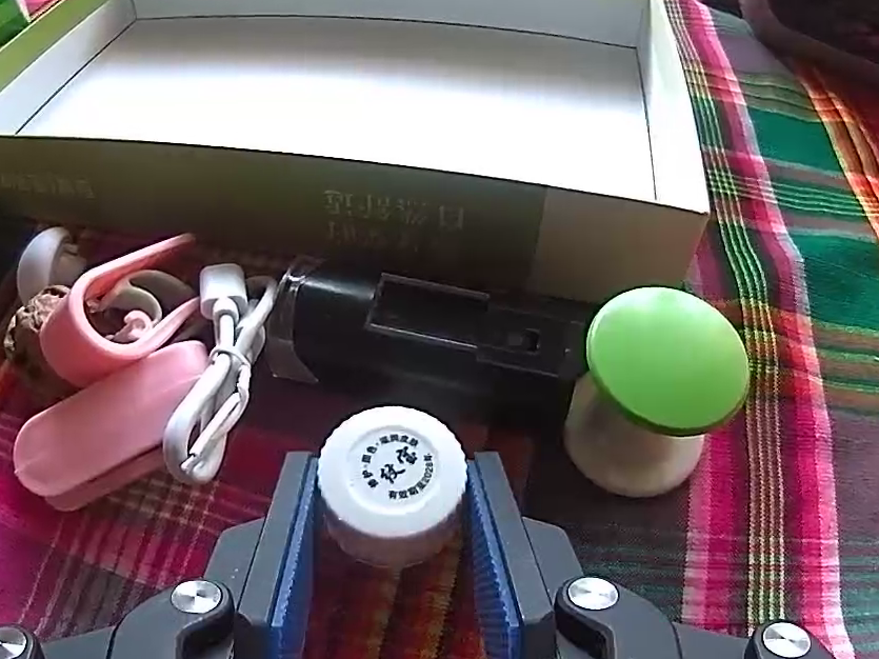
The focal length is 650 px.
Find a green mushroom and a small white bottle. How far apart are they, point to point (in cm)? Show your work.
Green mushroom: pixel (666, 362), depth ≈ 11.1 cm
Small white bottle: pixel (391, 499), depth ≈ 10.9 cm
Offset in the image plane ≈ 5.6 cm
Depth offset = 11.1 - 10.9 = 0.2 cm
Total distance = √(offset in the image plane² + depth offset²) = √(5.6² + 0.2²) = 5.6 cm
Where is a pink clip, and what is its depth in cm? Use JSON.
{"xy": [117, 383], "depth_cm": 12.1}
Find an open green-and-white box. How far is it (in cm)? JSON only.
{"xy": [233, 194], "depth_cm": 15.7}
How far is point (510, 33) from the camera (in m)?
0.24
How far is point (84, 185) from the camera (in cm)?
16.6
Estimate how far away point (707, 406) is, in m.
0.10
